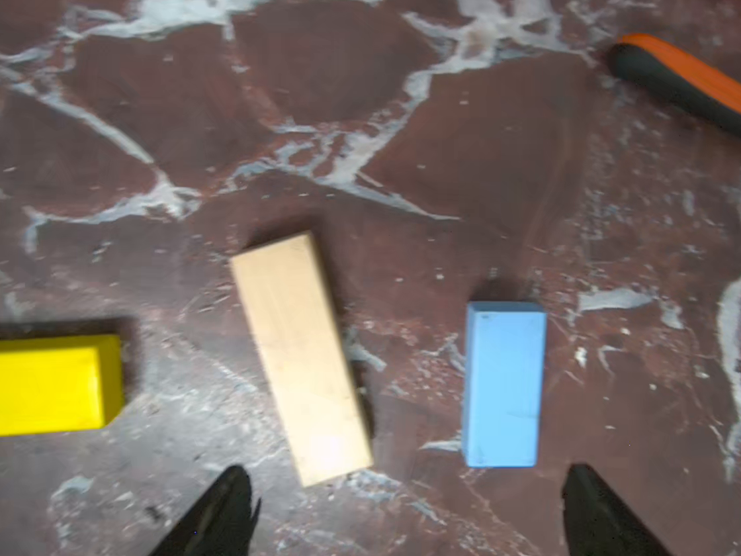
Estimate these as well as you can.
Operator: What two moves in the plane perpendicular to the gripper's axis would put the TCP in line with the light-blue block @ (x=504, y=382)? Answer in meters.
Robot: Aligning the claw with the light-blue block @ (x=504, y=382) in the end effector's frame takes 0.038 meters right and 0.041 meters down.
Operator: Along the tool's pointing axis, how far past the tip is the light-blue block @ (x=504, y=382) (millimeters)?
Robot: Approx. 72 millimeters.
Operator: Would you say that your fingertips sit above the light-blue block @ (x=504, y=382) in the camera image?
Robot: No.
